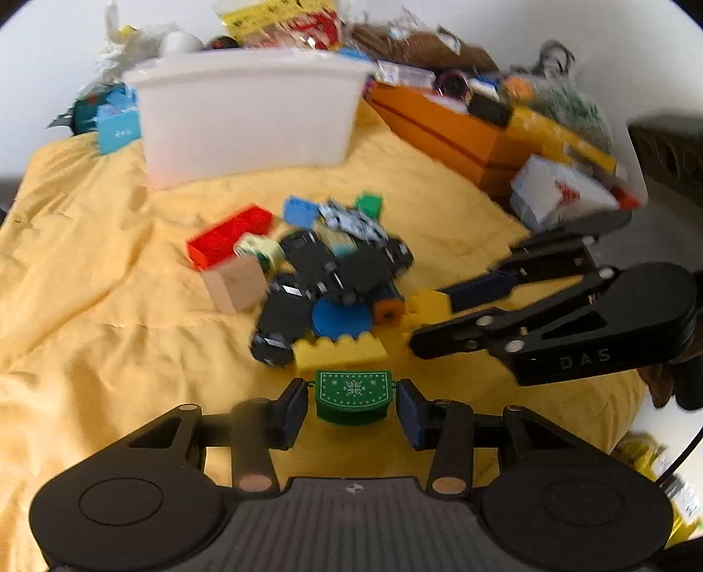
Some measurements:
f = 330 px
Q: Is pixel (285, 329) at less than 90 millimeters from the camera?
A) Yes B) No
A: B
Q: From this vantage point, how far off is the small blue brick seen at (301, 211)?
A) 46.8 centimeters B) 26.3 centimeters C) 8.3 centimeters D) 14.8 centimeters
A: B
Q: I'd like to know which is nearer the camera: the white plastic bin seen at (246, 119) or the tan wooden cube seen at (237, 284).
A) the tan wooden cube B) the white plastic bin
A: A
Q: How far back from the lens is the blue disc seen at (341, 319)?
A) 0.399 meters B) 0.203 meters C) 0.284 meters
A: B
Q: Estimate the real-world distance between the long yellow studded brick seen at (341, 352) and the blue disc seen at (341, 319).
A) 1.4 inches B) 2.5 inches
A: A
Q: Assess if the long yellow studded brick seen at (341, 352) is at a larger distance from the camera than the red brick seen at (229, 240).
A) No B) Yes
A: A
